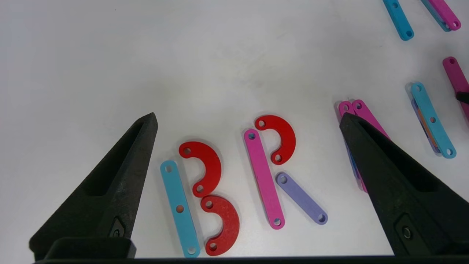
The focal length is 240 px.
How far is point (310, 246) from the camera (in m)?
0.307
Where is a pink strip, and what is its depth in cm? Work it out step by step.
Position in the image: (259, 164)
Opposite edges: (249, 129), (278, 228)
Size in pixels = sqrt((278 - 249)^2 + (228 - 129)^2) = 103 px
Physical size ≈ 13.2 cm
Depth = focal length * physical size / size in pixels = 240 * 13.2 / 103 = 30.8 cm
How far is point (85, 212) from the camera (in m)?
0.069
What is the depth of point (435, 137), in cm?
34.0
